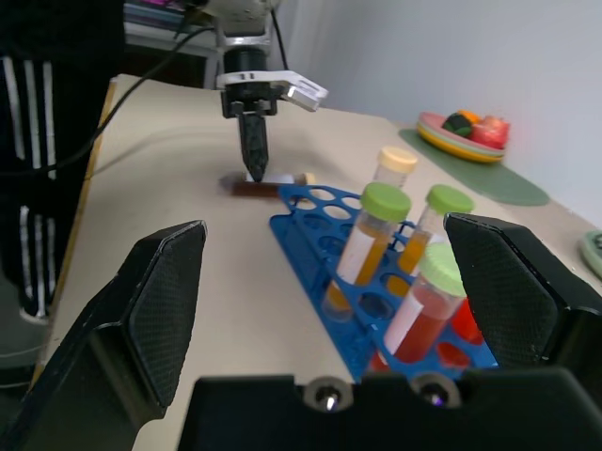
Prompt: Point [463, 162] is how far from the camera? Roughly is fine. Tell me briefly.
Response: About 77 centimetres from the camera.

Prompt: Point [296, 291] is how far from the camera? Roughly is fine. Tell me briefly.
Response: About 33 centimetres from the camera.

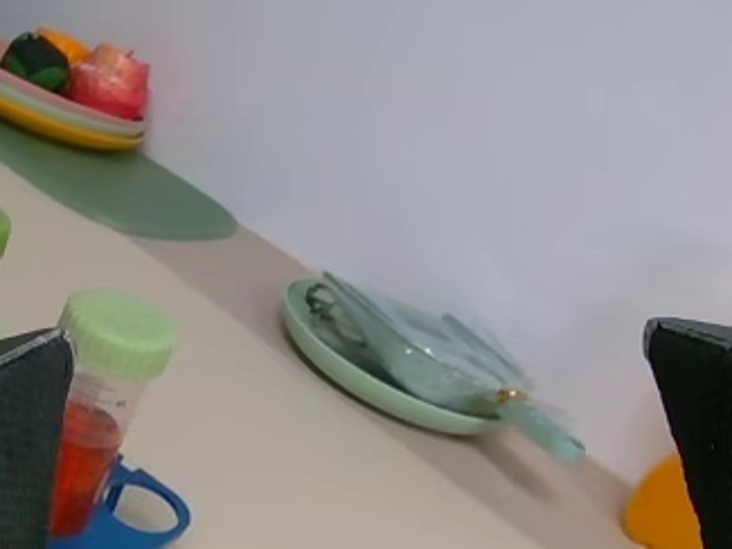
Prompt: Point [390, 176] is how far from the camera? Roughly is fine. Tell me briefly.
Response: About 78 centimetres from the camera.

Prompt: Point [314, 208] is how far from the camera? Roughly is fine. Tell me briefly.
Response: About 82 centimetres from the camera.

